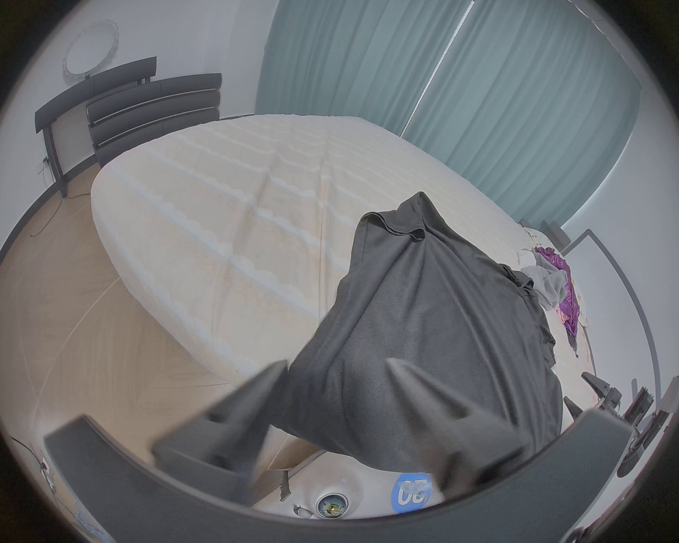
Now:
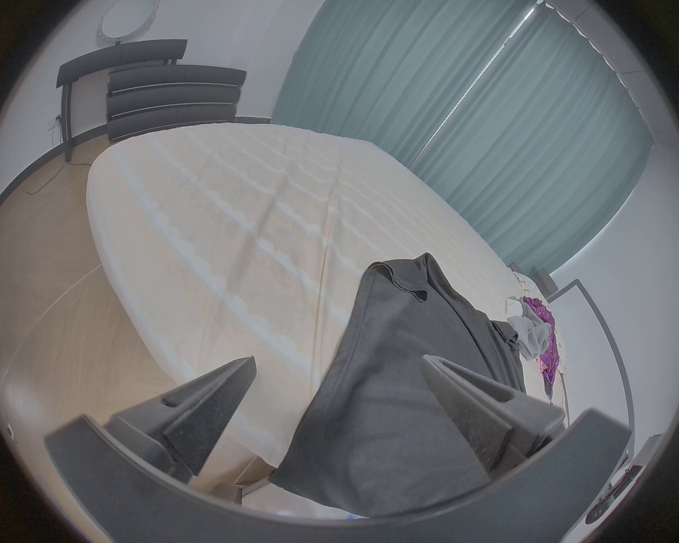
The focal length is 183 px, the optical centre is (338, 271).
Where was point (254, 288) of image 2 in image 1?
[258, 248]
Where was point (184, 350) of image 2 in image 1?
[198, 309]
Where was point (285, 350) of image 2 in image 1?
[293, 297]
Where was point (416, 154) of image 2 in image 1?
[406, 121]
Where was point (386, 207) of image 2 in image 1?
[380, 171]
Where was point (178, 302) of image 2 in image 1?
[190, 269]
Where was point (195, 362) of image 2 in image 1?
[208, 318]
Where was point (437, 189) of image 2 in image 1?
[434, 153]
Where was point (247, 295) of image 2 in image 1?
[252, 254]
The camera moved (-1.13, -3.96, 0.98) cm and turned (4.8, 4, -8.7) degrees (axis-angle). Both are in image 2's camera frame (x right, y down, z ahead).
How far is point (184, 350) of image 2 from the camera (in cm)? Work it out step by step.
Match in image 1: (198, 309)
Lens distortion: too large to triangulate
Depth ≈ 11.4 cm
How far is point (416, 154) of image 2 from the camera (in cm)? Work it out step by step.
Match in image 1: (406, 121)
Lens distortion: too large to triangulate
Depth ≈ 127.4 cm
